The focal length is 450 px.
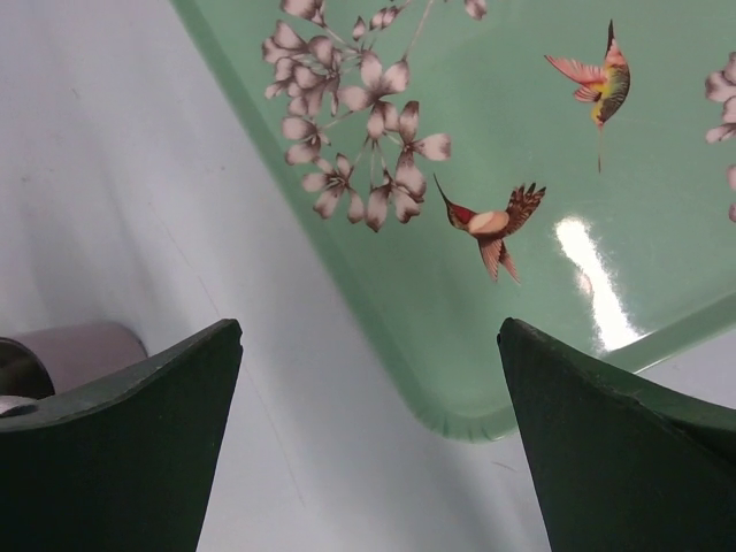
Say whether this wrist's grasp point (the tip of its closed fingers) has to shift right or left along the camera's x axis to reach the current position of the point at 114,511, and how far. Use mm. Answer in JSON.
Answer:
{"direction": "left", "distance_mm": 44}

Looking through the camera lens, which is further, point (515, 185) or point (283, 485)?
point (283, 485)

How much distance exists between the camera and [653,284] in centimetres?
25.5

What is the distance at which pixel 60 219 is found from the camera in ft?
1.229

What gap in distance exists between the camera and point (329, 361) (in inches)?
12.33

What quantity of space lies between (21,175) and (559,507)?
470mm

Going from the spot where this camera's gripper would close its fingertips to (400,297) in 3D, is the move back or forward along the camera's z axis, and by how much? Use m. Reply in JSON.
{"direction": "forward", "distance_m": 0.147}

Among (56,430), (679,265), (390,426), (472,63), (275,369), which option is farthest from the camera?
(275,369)

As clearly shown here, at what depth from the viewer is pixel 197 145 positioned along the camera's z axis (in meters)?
0.335

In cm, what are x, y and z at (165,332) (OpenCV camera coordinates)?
(-16.3, 4.2, 35.0)

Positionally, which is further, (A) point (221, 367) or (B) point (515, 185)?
(B) point (515, 185)

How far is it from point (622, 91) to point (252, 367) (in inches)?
11.72

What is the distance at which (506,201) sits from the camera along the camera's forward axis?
0.275 meters

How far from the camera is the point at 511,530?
0.935 ft

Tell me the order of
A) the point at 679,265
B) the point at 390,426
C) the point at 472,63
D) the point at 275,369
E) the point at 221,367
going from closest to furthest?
the point at 221,367 → the point at 679,265 → the point at 472,63 → the point at 390,426 → the point at 275,369

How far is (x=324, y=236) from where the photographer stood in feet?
1.013

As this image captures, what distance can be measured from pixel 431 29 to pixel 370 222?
127mm

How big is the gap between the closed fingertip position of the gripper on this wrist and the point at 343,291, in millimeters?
159

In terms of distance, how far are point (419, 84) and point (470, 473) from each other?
25.2 centimetres

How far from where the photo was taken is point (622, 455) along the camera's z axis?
77 mm

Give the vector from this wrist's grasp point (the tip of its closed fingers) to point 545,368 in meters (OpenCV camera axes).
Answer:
(0.044, 0.005, -0.039)

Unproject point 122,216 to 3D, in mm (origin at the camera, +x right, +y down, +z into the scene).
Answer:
(-201, -50, 357)

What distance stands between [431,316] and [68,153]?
0.328 metres

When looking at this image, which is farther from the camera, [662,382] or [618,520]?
[662,382]

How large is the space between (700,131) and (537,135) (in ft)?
0.279

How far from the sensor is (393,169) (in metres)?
0.293

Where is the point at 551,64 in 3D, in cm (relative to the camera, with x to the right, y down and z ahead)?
(10.5, -12.6, 26.3)
